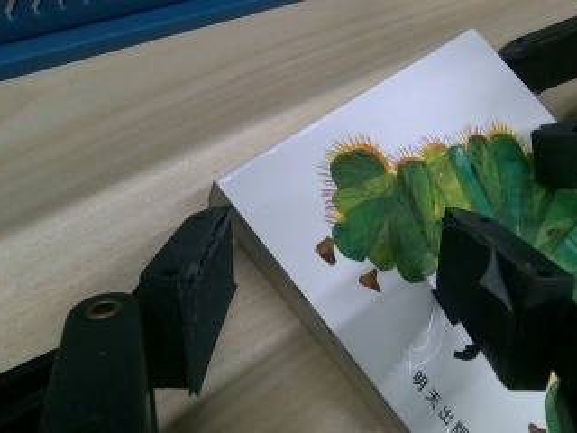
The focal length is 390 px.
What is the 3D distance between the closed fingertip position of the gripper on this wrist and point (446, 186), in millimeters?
40

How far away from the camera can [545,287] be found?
0.062 meters

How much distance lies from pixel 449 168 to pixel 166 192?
0.288ft

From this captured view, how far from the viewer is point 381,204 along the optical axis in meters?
0.102

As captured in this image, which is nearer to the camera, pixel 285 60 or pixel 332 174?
pixel 332 174

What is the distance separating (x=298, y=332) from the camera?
0.108m

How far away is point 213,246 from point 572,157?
115mm

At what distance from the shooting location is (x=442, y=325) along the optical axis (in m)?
0.093

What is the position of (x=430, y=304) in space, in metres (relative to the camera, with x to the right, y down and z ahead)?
(0.034, 0.021, 0.093)

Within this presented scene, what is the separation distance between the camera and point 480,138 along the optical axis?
0.435 feet

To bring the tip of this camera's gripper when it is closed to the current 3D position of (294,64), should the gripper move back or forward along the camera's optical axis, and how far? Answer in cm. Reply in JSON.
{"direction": "forward", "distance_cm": 3.1}

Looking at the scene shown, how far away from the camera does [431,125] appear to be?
12.6 cm

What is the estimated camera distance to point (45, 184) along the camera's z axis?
4.11 inches

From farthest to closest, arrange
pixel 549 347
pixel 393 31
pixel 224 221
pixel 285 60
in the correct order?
1. pixel 393 31
2. pixel 285 60
3. pixel 224 221
4. pixel 549 347

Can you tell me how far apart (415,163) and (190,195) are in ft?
0.218

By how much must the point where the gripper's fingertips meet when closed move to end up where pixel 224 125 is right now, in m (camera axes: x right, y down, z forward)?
(-0.034, -0.036, 0.013)

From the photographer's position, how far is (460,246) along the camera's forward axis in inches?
3.28

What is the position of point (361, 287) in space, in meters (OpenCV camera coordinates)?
(0.017, 0.016, 0.090)

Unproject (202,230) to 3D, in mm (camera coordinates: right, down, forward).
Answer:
(-17, 3, 80)

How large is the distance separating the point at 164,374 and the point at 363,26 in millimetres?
152

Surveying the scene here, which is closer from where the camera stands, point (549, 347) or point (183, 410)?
point (549, 347)

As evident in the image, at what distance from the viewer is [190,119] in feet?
0.405

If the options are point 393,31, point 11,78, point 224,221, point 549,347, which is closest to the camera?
point 549,347

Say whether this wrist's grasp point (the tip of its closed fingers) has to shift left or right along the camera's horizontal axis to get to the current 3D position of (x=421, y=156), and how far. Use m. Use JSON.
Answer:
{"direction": "right", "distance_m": 0.026}

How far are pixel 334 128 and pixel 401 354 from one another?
5.8cm

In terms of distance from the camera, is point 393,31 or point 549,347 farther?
point 393,31

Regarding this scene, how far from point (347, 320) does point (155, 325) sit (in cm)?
4.8
